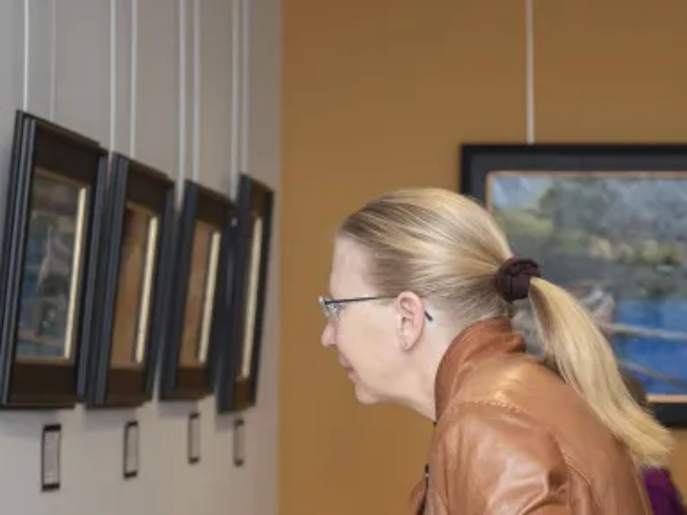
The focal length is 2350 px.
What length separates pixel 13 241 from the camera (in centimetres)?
557

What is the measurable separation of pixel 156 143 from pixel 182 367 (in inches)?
31.9

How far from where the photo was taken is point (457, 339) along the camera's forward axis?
11.0 feet

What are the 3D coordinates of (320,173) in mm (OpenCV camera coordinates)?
(-94, -341, 9566)

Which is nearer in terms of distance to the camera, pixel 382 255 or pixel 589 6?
pixel 382 255

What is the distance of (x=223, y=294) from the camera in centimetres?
827

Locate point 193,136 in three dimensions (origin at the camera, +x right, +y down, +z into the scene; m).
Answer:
(-0.50, -0.40, 7.82)

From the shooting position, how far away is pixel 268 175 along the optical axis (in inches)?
365

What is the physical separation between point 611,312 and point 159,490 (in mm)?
2535

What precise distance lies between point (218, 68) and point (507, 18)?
169 centimetres

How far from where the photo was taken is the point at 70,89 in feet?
20.4

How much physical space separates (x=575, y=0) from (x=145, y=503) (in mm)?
3239

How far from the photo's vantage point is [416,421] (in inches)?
378

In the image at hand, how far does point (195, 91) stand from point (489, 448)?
16.3 ft

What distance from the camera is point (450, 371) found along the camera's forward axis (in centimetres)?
333

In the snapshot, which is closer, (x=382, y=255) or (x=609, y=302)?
(x=382, y=255)

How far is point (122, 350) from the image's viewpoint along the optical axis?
6.79 metres

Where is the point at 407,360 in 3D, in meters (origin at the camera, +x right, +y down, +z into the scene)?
(0.09, 0.15, 3.40)

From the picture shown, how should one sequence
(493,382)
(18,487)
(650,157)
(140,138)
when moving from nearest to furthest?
(493,382)
(18,487)
(140,138)
(650,157)

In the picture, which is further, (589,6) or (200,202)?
(589,6)

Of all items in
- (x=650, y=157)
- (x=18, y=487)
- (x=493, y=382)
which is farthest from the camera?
(x=650, y=157)

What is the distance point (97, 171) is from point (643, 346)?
370cm

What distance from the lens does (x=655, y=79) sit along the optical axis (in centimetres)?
946
